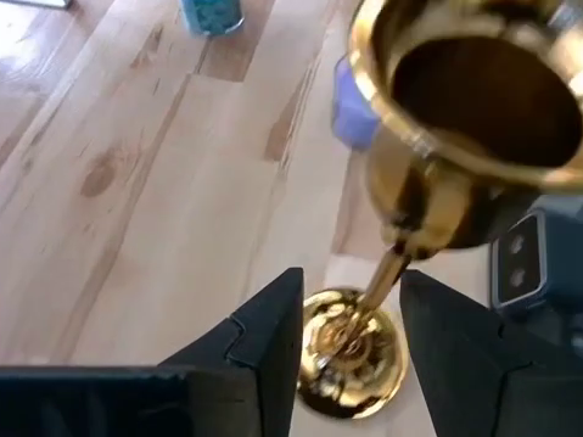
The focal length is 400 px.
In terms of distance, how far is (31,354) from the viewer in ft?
0.70

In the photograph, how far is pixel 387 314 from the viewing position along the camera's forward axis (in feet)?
0.70

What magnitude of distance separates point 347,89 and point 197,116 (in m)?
0.11

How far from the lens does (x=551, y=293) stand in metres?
0.17

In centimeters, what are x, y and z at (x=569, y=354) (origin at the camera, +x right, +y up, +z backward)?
(4.4, -2.1, -5.9)

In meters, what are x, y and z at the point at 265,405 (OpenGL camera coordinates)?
(-0.004, -0.030, -0.064)

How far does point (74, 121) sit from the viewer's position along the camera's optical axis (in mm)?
285

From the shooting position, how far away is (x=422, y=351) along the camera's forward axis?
8.6 cm

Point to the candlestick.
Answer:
(495, 108)

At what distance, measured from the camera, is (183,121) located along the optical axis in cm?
28.4

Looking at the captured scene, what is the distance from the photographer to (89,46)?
0.32 metres

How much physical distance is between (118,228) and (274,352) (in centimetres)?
20.6

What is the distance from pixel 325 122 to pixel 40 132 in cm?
19.7

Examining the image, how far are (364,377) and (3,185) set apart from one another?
0.25 meters

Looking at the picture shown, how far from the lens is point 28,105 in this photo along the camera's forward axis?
292 millimetres

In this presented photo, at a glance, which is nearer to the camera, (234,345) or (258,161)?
(234,345)

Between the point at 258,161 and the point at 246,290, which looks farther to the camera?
the point at 258,161

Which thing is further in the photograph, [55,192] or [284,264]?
[55,192]
